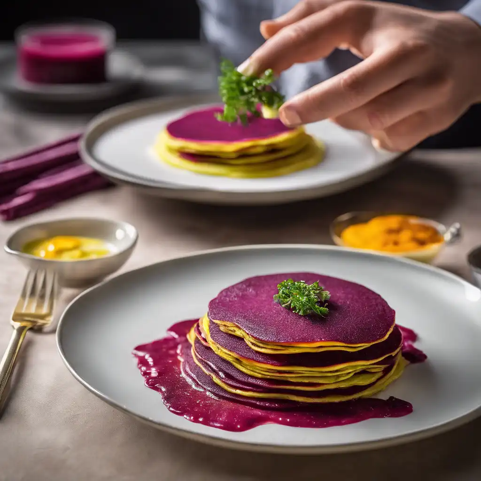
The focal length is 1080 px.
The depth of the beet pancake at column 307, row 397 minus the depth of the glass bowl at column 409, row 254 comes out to -14.8 centimetres.
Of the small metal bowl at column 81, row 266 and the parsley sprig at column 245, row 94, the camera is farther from the parsley sprig.
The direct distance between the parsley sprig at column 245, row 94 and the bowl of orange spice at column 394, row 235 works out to 18.0 centimetres.
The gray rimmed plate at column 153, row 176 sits 83.1 centimetres from the camera.
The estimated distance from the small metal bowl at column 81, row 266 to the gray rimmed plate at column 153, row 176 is 15.5 centimetres.
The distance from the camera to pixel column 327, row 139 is 90.9 centimetres.
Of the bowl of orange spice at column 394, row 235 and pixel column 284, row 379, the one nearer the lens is pixel column 284, row 379.
